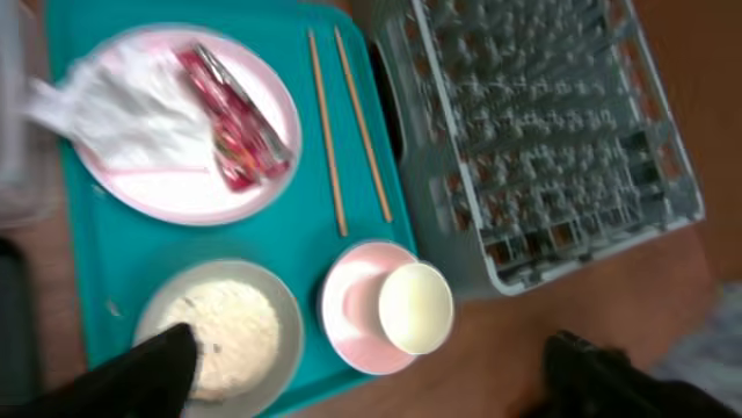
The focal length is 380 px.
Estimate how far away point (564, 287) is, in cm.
54.7
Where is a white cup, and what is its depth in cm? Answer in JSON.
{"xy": [415, 308], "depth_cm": 33.6}
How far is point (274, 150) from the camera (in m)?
0.353
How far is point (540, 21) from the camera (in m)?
0.613
